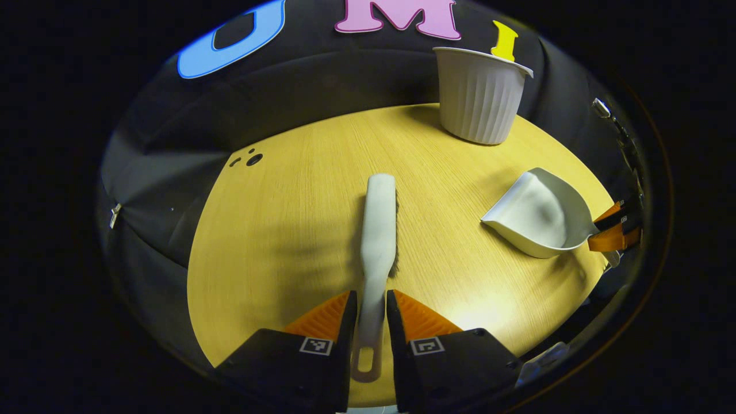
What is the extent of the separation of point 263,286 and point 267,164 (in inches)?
11.52

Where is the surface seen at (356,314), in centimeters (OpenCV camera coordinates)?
(-0.9, 8.9, 11.9)

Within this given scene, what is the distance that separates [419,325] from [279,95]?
534mm

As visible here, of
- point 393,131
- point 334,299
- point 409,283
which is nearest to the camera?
point 334,299

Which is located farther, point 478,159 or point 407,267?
point 478,159

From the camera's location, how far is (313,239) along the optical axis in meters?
0.22

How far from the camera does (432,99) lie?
436mm

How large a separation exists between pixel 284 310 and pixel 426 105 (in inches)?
24.43

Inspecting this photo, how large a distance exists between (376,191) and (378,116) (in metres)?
0.34

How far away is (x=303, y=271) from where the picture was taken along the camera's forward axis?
199mm

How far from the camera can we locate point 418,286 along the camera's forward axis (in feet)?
0.57

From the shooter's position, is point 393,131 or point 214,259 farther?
point 393,131

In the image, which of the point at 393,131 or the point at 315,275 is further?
the point at 393,131

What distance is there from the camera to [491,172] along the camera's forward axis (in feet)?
0.84

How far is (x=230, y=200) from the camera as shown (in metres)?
0.30

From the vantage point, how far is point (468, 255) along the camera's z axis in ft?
0.60

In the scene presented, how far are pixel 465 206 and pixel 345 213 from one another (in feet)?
0.53

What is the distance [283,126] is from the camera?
427 millimetres

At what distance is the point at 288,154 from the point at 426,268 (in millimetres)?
364

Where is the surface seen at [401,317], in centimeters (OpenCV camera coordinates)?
(2.2, 7.9, 10.1)

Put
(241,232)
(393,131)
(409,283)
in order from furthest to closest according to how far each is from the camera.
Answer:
(393,131), (241,232), (409,283)

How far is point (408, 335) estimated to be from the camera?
7.9cm

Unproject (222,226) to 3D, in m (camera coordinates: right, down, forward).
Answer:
(-0.269, 0.031, 0.262)
